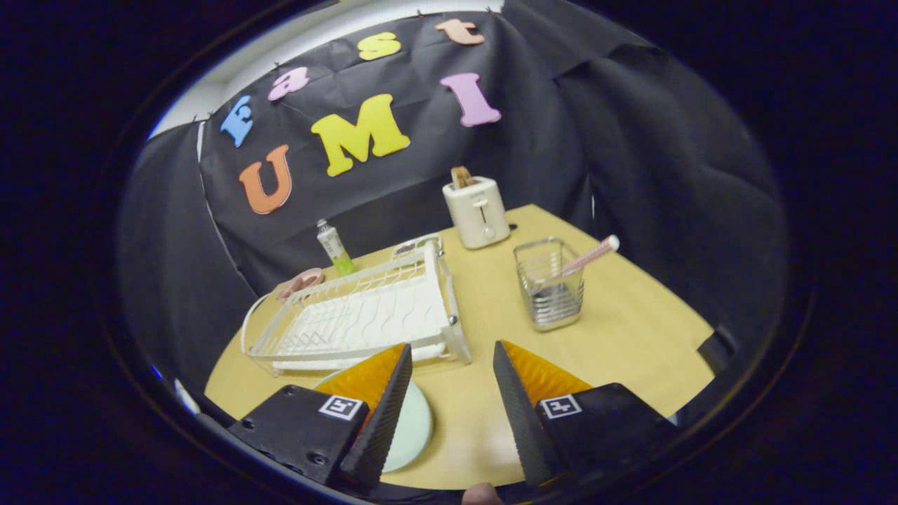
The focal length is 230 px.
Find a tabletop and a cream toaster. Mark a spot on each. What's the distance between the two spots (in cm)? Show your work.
Tabletop: pixel (618, 337), depth ≈ 21.1 cm
Cream toaster: pixel (477, 210), depth ≈ 51.4 cm
Offset across the image ≈ 28.6 cm
Depth offset = 51.4 − 21.1 = 30.3 cm
Distance = √(offset across the image² + depth offset²) = √(28.6² + 30.3²) = 41.7 cm
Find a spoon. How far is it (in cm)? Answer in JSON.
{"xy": [591, 256], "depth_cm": 19.9}
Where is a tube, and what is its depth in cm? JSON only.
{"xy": [334, 248], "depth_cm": 59.6}
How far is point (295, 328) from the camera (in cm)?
40.7
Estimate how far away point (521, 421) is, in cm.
6.5
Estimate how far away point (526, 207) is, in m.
0.800
